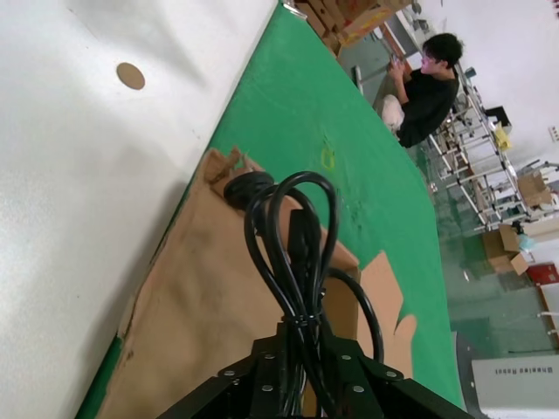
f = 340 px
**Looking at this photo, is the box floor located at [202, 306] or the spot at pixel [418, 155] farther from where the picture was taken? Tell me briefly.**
The spot at pixel [418, 155] is further.

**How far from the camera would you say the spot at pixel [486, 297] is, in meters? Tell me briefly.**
About 3.82m.

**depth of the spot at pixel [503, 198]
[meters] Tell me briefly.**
4.82m.

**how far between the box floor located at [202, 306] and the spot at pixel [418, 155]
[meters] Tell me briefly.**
Around 4.12m.

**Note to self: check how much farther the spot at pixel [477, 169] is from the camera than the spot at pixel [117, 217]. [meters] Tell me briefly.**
Around 4.27m deeper.

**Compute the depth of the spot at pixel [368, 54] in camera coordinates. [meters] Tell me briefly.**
3.97m or so.

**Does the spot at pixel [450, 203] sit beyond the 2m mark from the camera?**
Yes.

